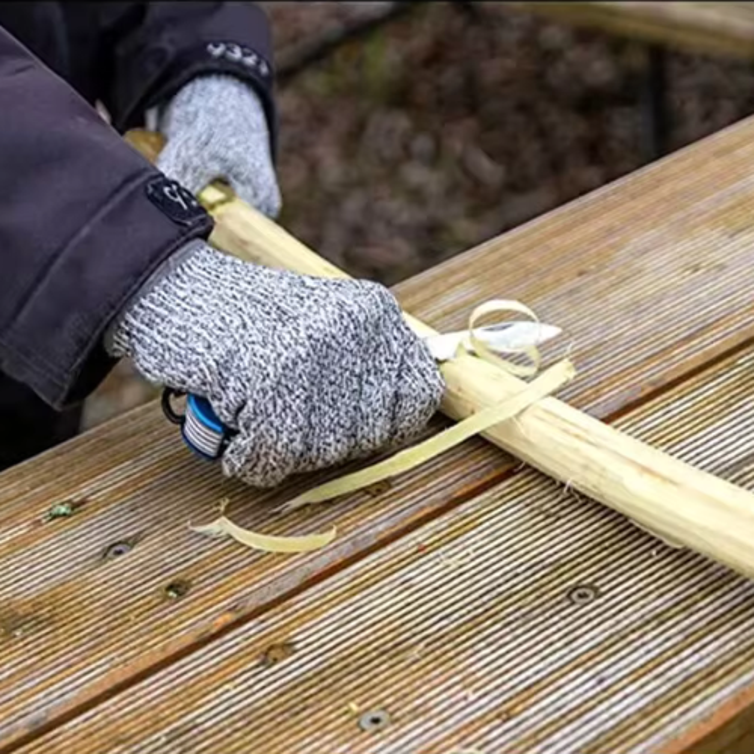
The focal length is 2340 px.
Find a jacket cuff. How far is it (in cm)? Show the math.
Location: (192, 70)
Opposite edges: (119, 92), (273, 73)
Size in the image = √((273 − 119)² + (92 − 73)²) = 155 px
Actual size ≈ 9.6 cm
Depth = focal length × actual size ÷ size in the image = 2340 × 9.6 ÷ 155 = 144.9 cm
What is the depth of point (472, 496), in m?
1.09
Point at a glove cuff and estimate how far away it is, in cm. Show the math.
Location: (134, 303)
Opposite edges: (106, 350), (195, 240)
Size in the image = √((195 − 106)² + (350 − 240)²) = 141 px
Actual size ≈ 6.7 cm
Depth = focal length × actual size ÷ size in the image = 2340 × 6.7 ÷ 141 = 111.2 cm
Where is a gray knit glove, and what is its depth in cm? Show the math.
Location: (284, 362)
Opposite edges: (127, 308), (432, 413)
Size in the image = √((432 − 127)² + (413 − 308)²) = 323 px
Actual size ≈ 14.9 cm
Depth = focal length × actual size ÷ size in the image = 2340 × 14.9 ÷ 323 = 107.9 cm
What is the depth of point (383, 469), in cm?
110.4
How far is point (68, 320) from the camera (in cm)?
110.2
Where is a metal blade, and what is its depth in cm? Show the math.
Location: (493, 338)
Opposite edges: (429, 346), (561, 331)
Size in the image = √((561 − 429)² + (346 − 331)²) = 133 px
Actual size ≈ 6.7 cm
Depth = focal length × actual size ÷ size in the image = 2340 × 6.7 ÷ 133 = 117.9 cm
